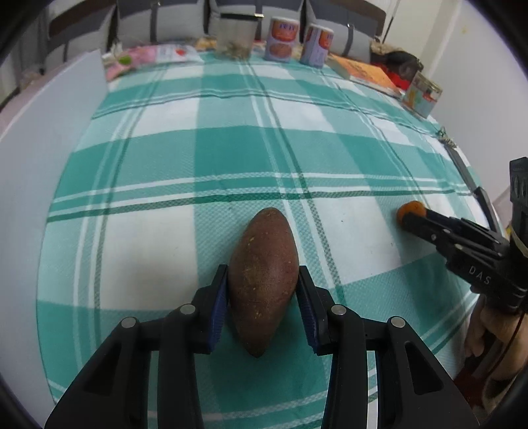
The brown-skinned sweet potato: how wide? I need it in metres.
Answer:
Approximately 0.035 m.
